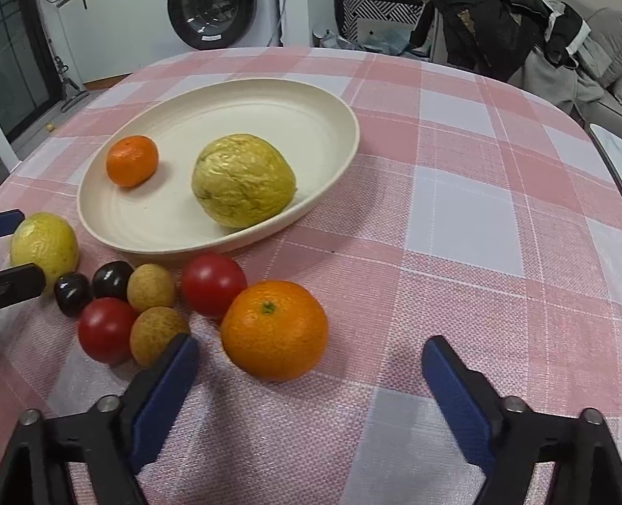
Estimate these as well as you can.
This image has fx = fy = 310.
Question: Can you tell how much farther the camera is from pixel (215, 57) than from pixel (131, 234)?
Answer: approx. 21.9 cm

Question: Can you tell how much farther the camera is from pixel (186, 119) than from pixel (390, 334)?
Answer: approx. 11.3 cm

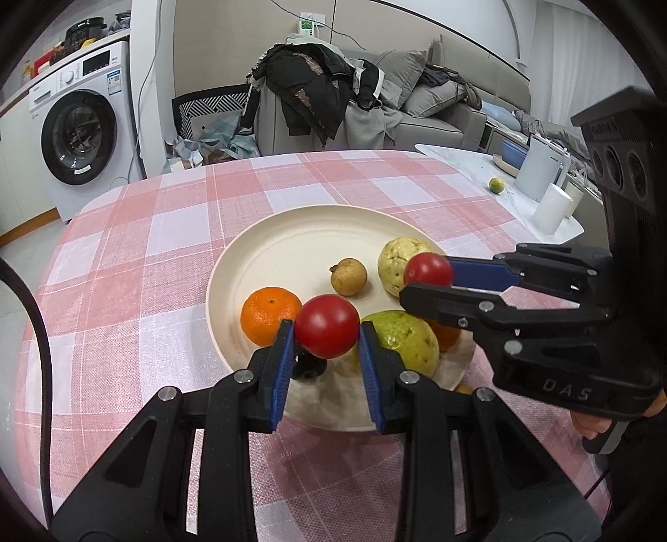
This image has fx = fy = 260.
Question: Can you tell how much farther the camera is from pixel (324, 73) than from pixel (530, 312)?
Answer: approx. 74.5 cm

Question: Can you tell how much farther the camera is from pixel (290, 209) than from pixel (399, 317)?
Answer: approx. 9.7 cm

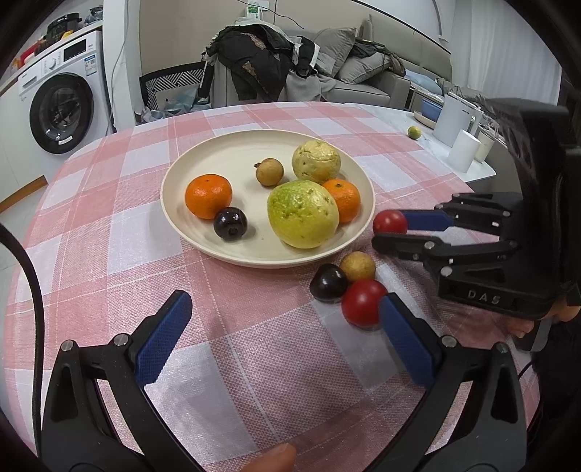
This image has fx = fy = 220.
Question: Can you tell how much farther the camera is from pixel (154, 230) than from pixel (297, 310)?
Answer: approx. 3.3 cm

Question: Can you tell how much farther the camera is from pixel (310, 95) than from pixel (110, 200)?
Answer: approx. 84.6 cm

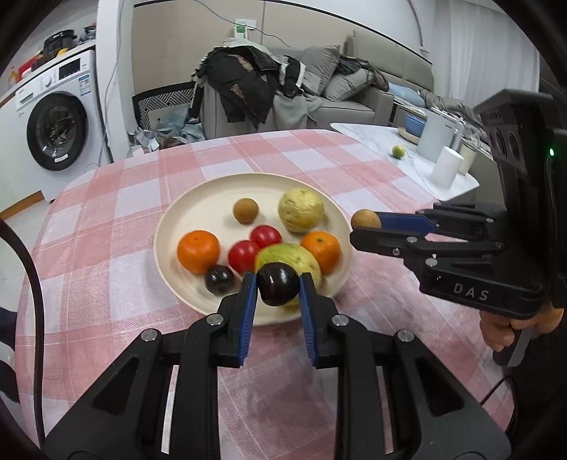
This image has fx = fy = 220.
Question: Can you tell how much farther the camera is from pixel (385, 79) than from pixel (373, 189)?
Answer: approx. 87.1 cm

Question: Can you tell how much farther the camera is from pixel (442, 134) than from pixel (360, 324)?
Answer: approx. 57.6 cm

